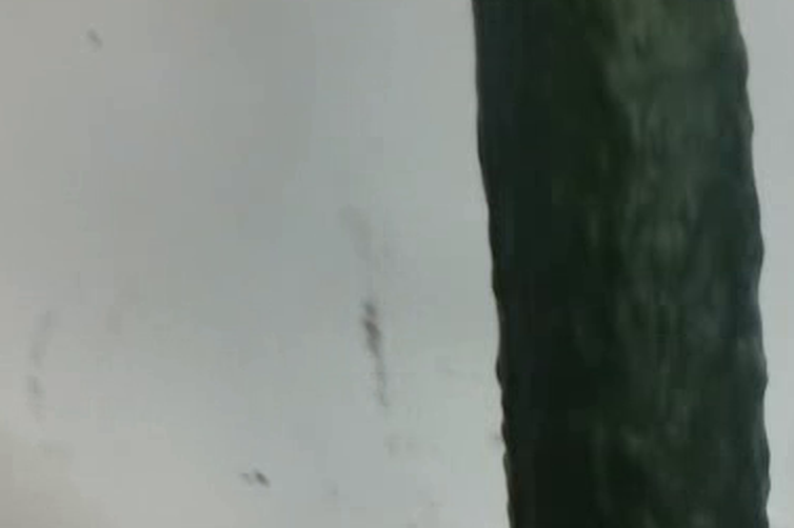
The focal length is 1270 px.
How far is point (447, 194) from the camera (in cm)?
44.2
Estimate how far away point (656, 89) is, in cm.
13.2
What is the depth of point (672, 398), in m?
0.136
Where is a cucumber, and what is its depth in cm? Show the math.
Position in the image: (616, 127)
Opposite edges: (497, 372), (761, 350)
Apparent size = sqrt((761 - 497)**2 + (372 - 350)**2) = 265 px
Actual size ~ 3.0 cm
Distance = focal length * actual size / apparent size = 1270 * 3.0 / 265 = 14.4 cm
